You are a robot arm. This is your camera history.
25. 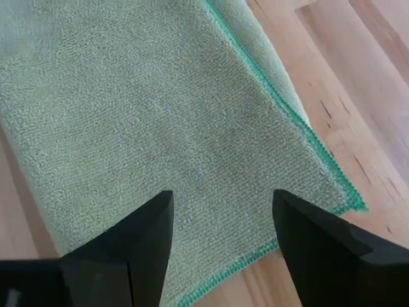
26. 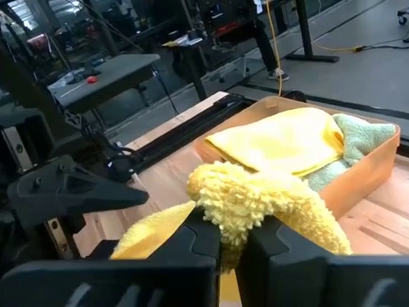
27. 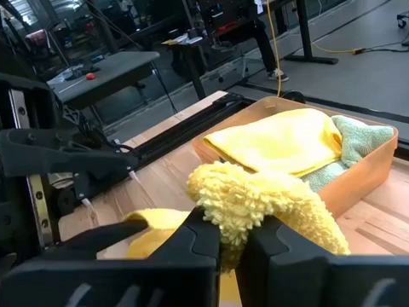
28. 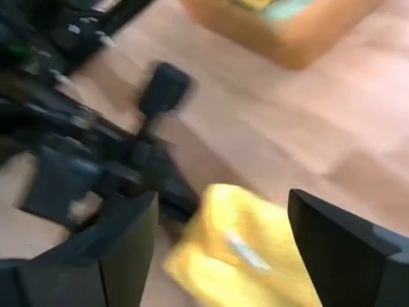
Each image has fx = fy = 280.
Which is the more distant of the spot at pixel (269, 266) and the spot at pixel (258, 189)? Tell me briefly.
The spot at pixel (258, 189) is the more distant one.

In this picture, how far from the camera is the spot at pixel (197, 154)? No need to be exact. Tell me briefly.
It's 280 mm away.

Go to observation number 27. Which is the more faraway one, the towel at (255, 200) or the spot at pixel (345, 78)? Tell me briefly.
That would be the spot at pixel (345, 78).

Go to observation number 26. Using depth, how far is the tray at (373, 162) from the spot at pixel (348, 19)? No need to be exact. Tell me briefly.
Roughly 4408 mm in a straight line.

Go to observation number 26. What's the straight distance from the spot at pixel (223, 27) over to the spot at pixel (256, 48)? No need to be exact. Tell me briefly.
1584 mm

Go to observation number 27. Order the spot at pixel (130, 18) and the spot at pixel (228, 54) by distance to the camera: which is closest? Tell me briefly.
It's the spot at pixel (130, 18).

